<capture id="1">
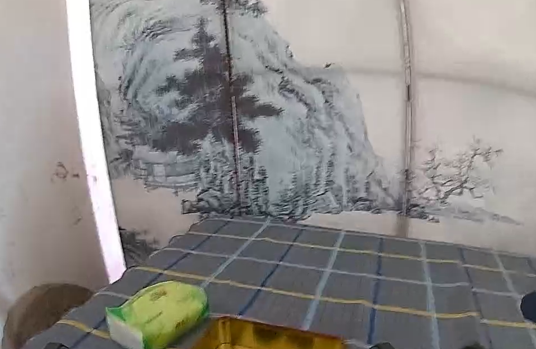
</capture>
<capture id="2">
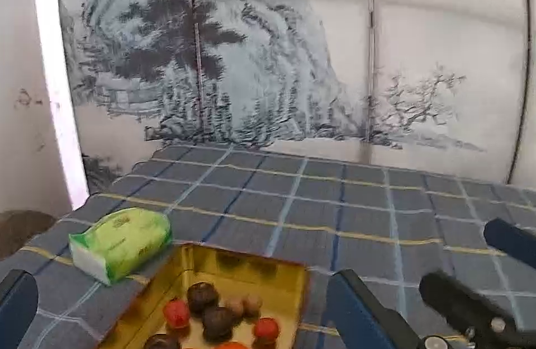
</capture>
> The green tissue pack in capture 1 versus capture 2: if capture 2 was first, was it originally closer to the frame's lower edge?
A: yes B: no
B
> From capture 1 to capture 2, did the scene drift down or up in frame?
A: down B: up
B
